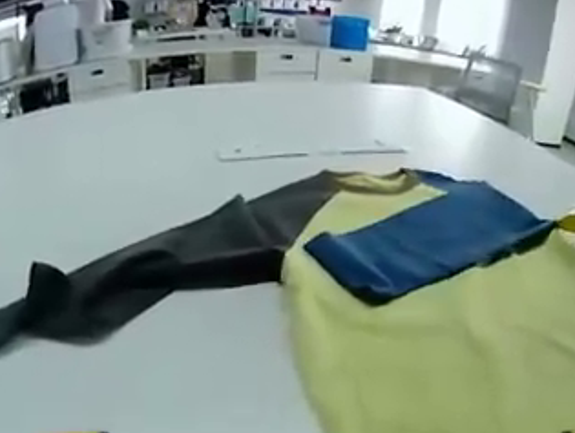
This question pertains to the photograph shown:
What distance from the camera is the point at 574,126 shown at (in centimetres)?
382.5

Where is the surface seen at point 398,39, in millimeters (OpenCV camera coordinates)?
(1518, -2635, 5052)

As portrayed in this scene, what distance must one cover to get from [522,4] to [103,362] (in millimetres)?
4761

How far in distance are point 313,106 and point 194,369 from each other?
0.691 metres

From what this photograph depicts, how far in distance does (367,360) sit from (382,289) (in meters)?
0.072

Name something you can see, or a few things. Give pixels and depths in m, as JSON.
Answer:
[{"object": "dark grey sleeve", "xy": [143, 276], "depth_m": 0.297}, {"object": "blue sleeve", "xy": [435, 234], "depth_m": 0.373}, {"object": "garment", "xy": [462, 359], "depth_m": 0.240}, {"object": "white table", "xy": [152, 395], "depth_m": 0.214}]

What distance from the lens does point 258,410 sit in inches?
8.18

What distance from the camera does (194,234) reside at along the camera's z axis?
1.142 ft

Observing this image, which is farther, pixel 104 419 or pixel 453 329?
pixel 453 329

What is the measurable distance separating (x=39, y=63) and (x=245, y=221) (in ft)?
7.557

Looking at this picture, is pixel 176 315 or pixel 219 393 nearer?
pixel 219 393

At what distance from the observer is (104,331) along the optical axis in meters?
0.260

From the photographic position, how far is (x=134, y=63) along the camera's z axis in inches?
86.29

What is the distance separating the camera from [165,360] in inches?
9.43

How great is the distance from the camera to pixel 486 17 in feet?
14.618

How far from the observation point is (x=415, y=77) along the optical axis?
3.004 metres

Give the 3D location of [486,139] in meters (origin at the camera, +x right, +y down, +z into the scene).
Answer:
(0.412, -0.177, 0.732)

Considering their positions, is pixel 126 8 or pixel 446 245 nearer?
pixel 446 245
